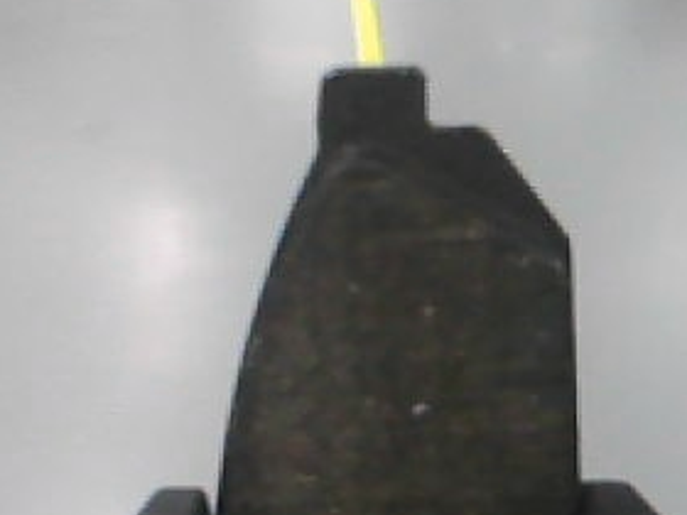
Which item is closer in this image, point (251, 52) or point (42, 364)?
point (42, 364)

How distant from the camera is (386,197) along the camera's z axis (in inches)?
4.86

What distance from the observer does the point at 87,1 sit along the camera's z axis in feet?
10.486

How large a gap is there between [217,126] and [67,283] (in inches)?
24.20

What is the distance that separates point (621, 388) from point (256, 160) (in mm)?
933

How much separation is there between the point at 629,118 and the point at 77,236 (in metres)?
1.175

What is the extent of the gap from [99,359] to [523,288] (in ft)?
5.831

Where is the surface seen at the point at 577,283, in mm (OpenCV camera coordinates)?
(392, 43, 2011)

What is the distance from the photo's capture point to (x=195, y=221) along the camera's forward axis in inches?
86.42

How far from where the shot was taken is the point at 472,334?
0.119m

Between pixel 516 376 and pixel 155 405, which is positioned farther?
pixel 155 405

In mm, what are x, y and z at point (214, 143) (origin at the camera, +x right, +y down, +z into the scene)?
(-260, -231, 2458)

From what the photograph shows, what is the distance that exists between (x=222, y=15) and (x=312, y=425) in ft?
10.005

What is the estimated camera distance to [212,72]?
277.1 cm

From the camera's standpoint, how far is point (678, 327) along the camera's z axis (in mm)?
1897

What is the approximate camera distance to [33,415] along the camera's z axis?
1743mm

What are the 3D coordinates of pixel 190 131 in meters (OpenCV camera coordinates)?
(-0.317, -0.261, 2.517)

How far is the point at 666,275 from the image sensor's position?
6.642 ft

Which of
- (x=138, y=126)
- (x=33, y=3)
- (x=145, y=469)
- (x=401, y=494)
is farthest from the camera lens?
(x=33, y=3)

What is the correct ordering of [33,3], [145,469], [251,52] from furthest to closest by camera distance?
[33,3]
[251,52]
[145,469]

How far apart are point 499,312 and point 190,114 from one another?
2511 millimetres

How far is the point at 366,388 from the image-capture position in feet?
0.387

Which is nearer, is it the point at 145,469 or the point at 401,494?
the point at 401,494
